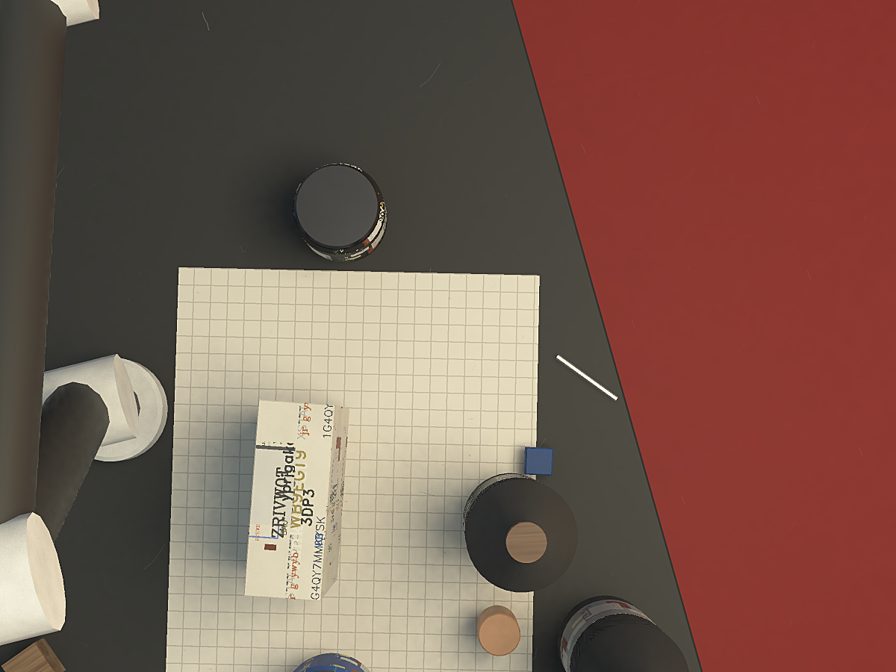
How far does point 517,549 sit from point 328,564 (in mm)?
235

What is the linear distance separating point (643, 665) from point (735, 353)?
1292 mm

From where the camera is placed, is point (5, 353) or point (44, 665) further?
point (44, 665)

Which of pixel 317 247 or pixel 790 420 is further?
pixel 790 420

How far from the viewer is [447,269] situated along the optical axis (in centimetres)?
155.5

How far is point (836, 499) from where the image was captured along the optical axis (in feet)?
8.150

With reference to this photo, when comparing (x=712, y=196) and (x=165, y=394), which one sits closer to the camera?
(x=165, y=394)

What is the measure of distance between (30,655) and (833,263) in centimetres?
144.1

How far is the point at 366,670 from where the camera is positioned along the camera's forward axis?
150.9 cm

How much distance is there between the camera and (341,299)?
1552mm

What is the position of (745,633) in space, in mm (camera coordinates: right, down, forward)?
(441, 441, 2472)

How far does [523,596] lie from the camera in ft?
5.040

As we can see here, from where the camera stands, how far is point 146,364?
60.99 inches

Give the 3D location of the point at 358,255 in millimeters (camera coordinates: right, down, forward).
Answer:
(-81, -73, 1516)

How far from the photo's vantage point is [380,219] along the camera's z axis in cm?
147.5

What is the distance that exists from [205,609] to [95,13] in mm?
599

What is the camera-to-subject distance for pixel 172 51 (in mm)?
1566

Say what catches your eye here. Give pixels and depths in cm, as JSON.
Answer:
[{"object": "bottle", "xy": [519, 532], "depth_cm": 123.0}, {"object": "block", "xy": [538, 461], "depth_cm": 151.9}]
